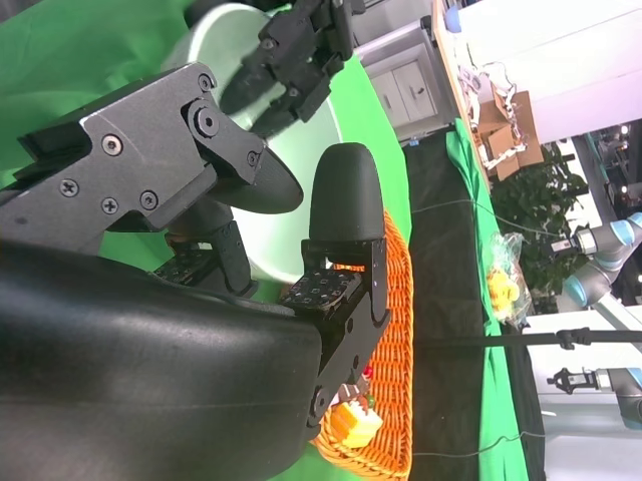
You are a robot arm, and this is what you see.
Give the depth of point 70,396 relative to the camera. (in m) The z-distance from the camera to point 70,396 is 0.061 m.
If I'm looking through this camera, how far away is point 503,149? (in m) The distance between the lens and point 503,149 is 2.232 m.
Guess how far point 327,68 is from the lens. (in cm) The distance between the lens and point 327,68 is 31.9 cm.
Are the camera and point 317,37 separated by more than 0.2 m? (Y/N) Y
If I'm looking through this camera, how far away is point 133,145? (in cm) Point 133,145 is at a depth of 9.0 cm.
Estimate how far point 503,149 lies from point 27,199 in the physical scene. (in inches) The real-world distance between point 27,199 and point 503,149 is approximately 97.0 in.
